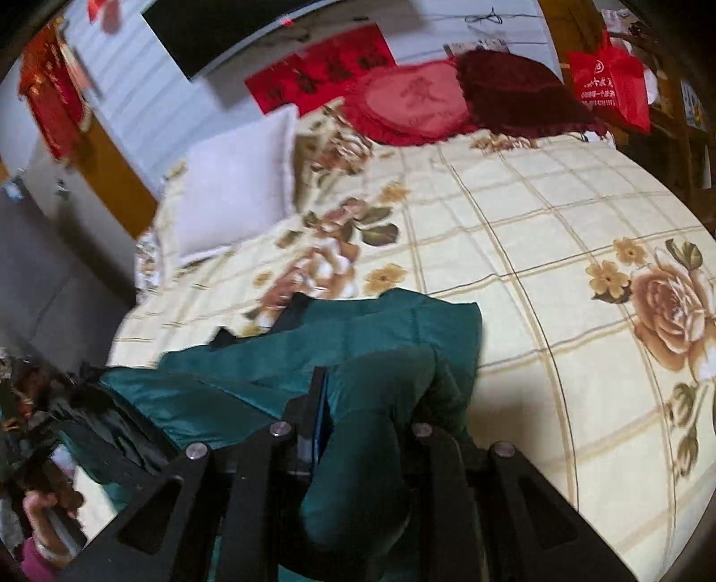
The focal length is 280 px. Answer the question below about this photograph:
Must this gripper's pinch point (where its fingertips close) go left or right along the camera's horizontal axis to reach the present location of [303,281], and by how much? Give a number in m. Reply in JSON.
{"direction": "left", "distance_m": 0.064}

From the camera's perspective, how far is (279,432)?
78 mm

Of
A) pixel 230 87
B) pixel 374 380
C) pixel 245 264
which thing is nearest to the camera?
pixel 374 380

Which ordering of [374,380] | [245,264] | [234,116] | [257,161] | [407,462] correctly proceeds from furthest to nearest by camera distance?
1. [234,116]
2. [257,161]
3. [245,264]
4. [374,380]
5. [407,462]

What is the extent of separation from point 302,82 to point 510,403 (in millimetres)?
992

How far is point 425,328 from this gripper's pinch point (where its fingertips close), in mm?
82

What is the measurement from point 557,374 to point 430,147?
65.7cm

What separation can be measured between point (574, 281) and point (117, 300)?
1.743 meters

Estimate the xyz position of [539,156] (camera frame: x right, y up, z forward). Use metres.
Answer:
(0.361, 0.280, 0.361)

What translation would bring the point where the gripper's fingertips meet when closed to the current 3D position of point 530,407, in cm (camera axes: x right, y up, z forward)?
(14.2, -4.2, 3.9)

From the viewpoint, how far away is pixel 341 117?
711 mm

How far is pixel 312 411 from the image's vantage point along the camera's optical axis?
87mm

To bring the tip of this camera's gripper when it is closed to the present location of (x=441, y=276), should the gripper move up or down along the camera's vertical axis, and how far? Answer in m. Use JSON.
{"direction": "up", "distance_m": 0.070}

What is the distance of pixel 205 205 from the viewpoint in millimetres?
622

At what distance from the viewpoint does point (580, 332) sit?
0.584ft

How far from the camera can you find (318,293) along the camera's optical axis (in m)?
0.363

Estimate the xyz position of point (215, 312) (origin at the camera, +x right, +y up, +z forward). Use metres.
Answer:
(-0.239, -0.011, 0.463)

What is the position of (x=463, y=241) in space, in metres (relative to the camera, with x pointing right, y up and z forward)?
(0.145, 0.080, 0.311)

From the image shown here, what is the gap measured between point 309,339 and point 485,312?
167 mm

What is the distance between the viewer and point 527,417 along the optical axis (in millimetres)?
164

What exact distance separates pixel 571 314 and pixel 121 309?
5.700ft

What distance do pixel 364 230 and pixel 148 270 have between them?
0.853 metres

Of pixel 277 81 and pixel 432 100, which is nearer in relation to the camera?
pixel 432 100

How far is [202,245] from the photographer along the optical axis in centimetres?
65.7

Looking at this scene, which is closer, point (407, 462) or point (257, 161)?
point (407, 462)

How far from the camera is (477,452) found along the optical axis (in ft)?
0.234

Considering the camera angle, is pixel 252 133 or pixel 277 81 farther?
pixel 277 81
